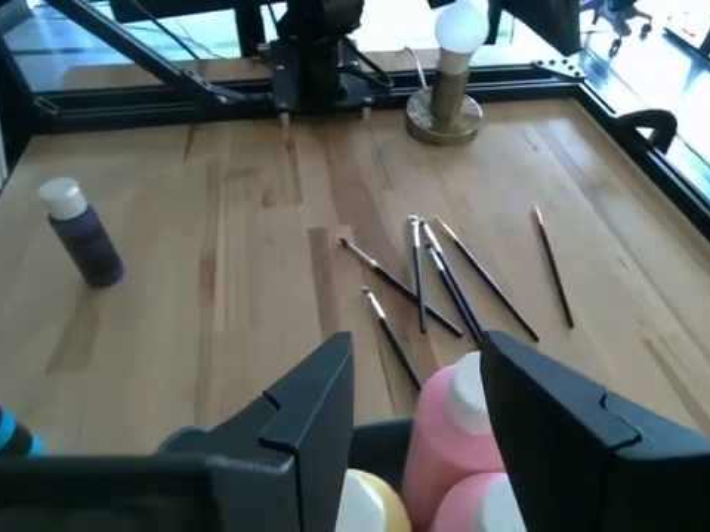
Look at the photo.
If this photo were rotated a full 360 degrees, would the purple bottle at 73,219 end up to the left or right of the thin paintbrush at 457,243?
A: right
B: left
B
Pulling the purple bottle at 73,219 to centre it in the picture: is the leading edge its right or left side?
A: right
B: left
A
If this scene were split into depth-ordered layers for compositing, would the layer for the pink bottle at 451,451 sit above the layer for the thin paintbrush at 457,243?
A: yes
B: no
A
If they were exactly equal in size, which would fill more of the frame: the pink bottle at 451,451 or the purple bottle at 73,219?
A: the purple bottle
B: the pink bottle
B
